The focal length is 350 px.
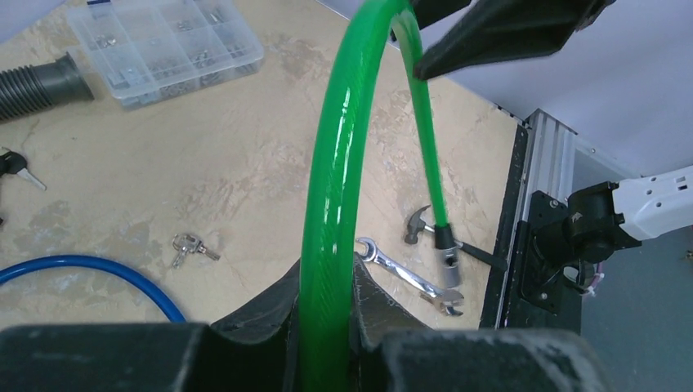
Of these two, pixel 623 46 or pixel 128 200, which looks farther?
pixel 623 46

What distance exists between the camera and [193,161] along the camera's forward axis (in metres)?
0.443

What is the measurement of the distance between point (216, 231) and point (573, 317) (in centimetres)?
52.7

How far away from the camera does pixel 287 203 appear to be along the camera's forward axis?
1.515ft

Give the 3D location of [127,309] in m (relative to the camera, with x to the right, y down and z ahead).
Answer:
(-0.230, 0.115, 0.359)

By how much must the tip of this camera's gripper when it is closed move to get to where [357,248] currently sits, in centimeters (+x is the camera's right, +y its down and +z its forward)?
(1.6, 4.3, 31.6)

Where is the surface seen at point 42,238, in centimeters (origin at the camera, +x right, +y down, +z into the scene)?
(-31.8, 4.2, 36.0)

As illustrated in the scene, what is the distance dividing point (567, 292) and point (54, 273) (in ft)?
2.180

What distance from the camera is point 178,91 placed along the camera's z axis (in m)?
0.462

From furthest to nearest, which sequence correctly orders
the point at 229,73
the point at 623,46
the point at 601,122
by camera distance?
the point at 601,122
the point at 623,46
the point at 229,73

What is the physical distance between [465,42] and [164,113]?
16.20 inches

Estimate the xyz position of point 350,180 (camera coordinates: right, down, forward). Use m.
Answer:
(0.000, -0.004, 0.085)

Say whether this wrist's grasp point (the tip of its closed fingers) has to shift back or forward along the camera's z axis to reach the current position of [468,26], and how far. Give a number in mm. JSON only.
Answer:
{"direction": "forward", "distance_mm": 25}

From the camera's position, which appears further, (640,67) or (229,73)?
(640,67)

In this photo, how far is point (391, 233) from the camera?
1.621ft

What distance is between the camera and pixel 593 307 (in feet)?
1.801

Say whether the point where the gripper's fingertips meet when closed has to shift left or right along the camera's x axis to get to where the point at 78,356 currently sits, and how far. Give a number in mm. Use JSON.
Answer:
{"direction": "left", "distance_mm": 17}

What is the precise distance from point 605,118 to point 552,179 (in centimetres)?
16.8

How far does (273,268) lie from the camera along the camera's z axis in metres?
0.422

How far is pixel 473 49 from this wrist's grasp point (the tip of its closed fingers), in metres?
0.128

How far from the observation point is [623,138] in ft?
2.240

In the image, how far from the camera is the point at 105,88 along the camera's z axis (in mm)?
445

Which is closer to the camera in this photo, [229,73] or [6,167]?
[6,167]

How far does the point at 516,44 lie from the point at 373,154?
35.9 centimetres

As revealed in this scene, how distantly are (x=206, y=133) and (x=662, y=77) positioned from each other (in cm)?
71.4

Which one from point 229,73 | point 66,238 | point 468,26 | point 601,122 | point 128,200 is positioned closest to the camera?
point 468,26

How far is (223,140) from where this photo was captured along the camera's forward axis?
0.467m
